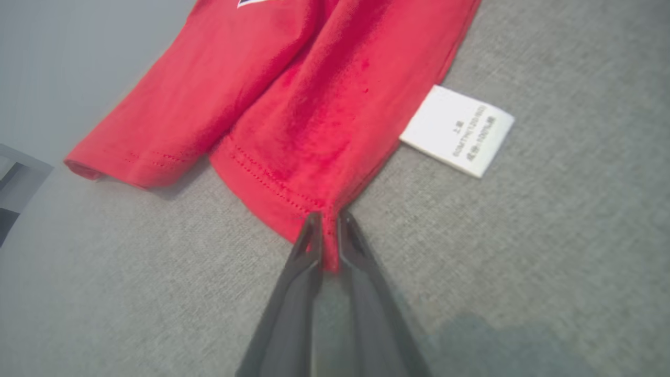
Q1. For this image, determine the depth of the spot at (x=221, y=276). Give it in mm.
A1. I'd estimate 106 mm.

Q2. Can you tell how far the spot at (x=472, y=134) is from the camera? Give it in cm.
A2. I'd say 9.1 cm.

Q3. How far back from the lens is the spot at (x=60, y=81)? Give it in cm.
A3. I'd estimate 46.9 cm.

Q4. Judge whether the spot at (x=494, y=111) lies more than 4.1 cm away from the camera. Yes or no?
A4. Yes.

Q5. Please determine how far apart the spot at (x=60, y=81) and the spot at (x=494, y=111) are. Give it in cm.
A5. It's about 71.6 cm.

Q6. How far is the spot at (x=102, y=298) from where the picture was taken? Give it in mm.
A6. About 130 mm.

